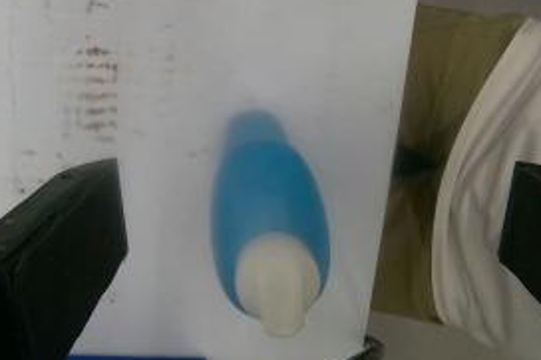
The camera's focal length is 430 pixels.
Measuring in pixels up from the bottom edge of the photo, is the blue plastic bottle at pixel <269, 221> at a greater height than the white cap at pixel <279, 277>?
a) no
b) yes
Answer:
b
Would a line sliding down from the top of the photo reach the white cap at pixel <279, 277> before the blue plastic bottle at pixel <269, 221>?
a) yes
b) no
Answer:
b
